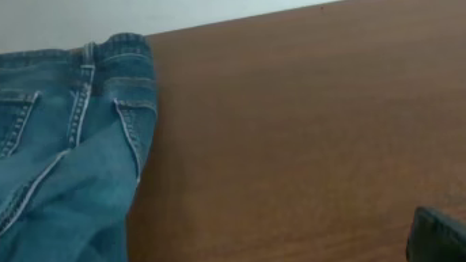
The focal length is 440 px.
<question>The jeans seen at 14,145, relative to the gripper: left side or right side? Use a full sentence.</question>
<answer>With respect to the fingers, the jeans seen at 14,145 is located on the left.</answer>
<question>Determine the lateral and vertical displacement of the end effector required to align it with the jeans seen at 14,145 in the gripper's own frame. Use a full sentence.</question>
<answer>In the end effector's frame, pointing the fingers straight at the jeans seen at 14,145 calls for a shift of 14.6 centimetres to the left and 13.2 centimetres down.</answer>
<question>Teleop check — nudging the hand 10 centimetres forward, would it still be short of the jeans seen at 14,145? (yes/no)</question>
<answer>yes</answer>
